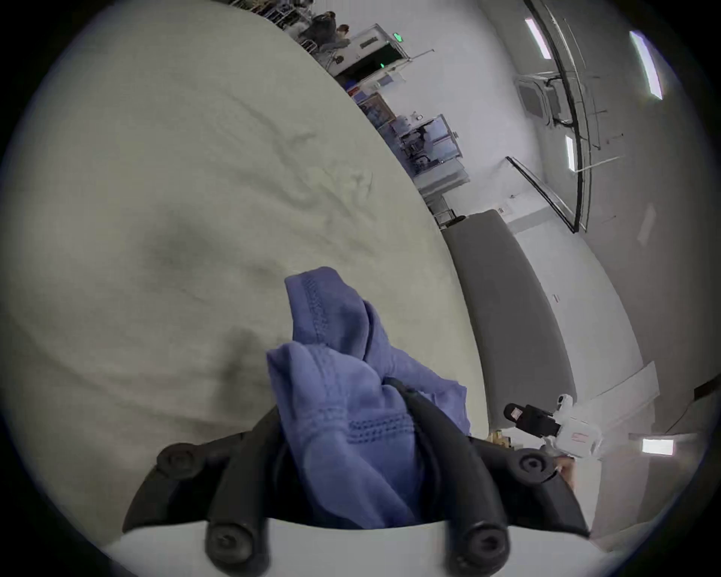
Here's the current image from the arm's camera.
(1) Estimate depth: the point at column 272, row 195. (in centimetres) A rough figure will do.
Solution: 17 centimetres
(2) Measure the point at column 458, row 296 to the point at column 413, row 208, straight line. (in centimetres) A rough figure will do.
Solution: 53 centimetres
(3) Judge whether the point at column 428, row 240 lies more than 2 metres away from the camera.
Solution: no
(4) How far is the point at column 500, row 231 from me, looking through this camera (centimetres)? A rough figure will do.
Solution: 129 centimetres
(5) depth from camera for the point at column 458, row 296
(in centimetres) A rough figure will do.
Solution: 104 centimetres
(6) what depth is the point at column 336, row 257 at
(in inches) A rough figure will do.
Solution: 9 inches
